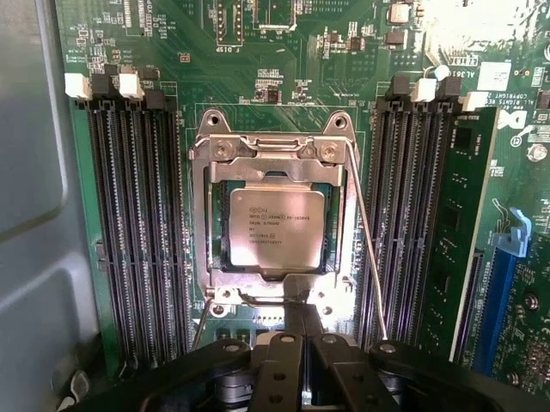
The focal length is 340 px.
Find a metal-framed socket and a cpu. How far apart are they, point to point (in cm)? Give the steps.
Metal-framed socket: pixel (273, 152), depth: about 14.7 cm
Cpu: pixel (275, 227), depth: about 15.7 cm
Difference in the image plane: about 3.3 cm
Depth difference = 15.7 - 14.7 = 1.0 cm
Distance = sqrt(difference in the image plane^2 + depth difference^2) = sqrt(3.3^2 + 1.0^2) = 3.4 cm
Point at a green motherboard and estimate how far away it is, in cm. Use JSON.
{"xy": [284, 69], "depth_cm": 14.5}
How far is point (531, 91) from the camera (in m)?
0.149
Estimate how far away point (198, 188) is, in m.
0.156
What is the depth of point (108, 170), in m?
0.153
